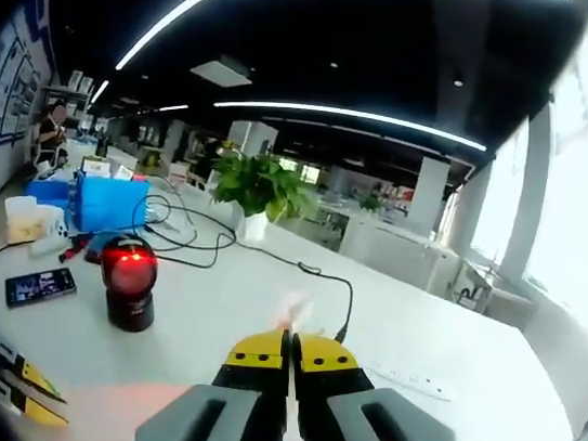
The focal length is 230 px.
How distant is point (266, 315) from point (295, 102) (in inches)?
171.47

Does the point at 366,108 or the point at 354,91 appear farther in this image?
the point at 366,108

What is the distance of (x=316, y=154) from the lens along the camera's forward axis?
528.1 centimetres

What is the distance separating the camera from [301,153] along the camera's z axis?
5.364 meters

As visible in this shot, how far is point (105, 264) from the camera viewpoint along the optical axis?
0.223m

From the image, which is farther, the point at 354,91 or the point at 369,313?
the point at 354,91

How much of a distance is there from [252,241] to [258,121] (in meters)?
5.172

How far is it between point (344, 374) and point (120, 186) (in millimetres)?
655

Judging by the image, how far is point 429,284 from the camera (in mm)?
837

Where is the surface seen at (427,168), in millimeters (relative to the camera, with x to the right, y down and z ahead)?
(3035, -1193, 4529)

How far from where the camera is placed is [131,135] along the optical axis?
15.330 feet

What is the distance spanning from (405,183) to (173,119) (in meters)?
5.980

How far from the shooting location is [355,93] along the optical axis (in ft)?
10.343

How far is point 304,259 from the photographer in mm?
805

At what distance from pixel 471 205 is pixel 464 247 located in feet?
3.252

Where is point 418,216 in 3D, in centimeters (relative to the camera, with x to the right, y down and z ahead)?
(282.0, -9.8, 467.6)

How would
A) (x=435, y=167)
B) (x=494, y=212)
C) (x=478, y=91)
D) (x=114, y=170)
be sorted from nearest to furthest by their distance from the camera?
(x=114, y=170), (x=478, y=91), (x=494, y=212), (x=435, y=167)

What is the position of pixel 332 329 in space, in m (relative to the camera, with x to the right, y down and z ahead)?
(0.079, 0.225, 0.430)

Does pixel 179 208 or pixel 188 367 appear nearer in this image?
pixel 188 367

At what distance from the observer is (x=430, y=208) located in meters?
4.565

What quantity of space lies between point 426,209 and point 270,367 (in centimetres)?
544.6

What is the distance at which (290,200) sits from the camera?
79.1 centimetres

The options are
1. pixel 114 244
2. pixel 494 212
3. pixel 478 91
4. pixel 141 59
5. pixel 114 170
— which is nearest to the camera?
pixel 114 244
